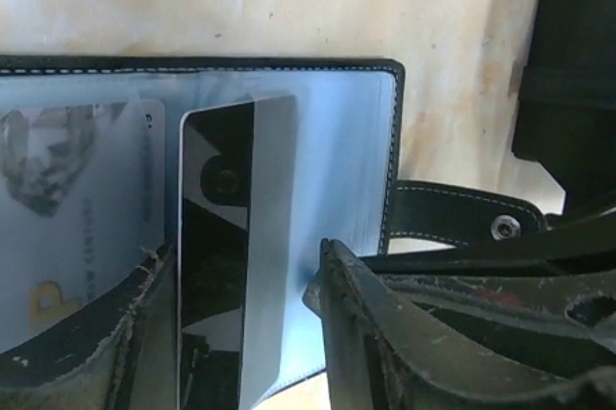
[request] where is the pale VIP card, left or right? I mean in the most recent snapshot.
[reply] left
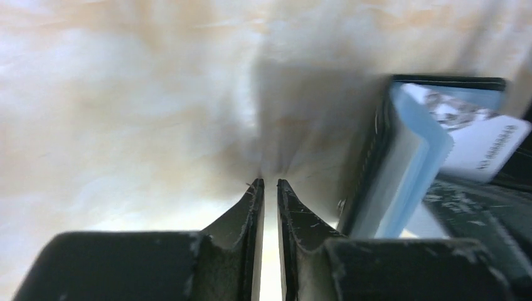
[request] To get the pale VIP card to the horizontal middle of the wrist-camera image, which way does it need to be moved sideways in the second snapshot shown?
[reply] left
